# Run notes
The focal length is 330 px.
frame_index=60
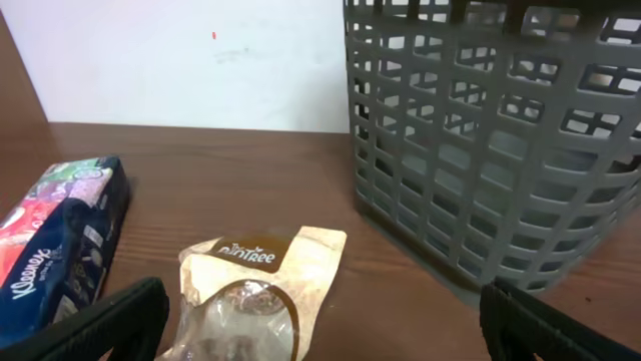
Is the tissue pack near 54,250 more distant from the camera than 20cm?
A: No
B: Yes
B: Yes

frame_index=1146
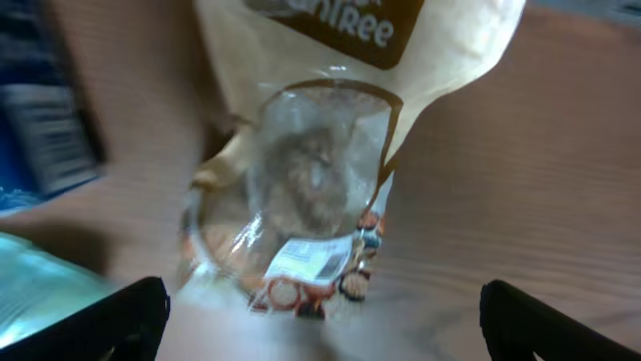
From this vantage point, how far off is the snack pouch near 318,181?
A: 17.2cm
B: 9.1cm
A: 17.2cm

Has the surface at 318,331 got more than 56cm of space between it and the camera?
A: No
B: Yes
A: No

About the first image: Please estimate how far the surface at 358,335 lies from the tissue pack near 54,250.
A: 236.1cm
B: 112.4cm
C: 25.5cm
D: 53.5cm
C: 25.5cm

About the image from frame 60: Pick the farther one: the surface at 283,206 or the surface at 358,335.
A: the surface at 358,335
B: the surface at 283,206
B: the surface at 283,206

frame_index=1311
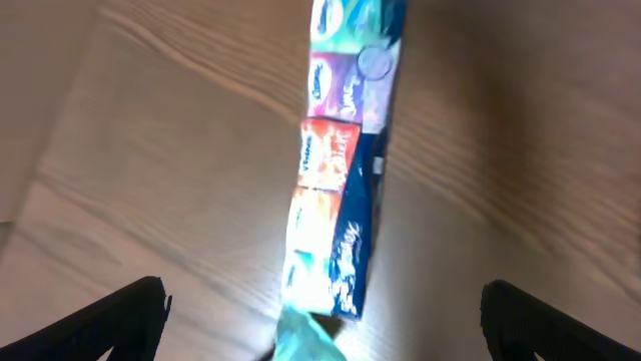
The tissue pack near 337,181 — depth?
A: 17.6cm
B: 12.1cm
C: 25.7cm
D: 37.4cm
C: 25.7cm

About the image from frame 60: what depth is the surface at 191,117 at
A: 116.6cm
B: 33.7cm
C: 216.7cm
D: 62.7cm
D: 62.7cm

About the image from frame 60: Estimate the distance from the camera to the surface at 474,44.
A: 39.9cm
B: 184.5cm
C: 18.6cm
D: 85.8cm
C: 18.6cm

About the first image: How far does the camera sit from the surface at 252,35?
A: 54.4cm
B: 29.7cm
A: 54.4cm

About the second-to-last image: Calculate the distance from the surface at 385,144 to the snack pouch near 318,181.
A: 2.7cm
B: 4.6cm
B: 4.6cm

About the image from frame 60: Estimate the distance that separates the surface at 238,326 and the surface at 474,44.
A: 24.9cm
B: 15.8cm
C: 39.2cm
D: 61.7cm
A: 24.9cm

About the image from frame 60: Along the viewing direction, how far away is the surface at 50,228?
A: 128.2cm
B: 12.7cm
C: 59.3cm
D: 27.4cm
D: 27.4cm

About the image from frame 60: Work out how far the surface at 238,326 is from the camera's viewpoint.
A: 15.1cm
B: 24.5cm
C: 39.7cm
B: 24.5cm

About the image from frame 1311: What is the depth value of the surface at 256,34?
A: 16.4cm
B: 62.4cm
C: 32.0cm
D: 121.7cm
C: 32.0cm

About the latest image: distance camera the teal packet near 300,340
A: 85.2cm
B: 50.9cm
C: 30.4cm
C: 30.4cm

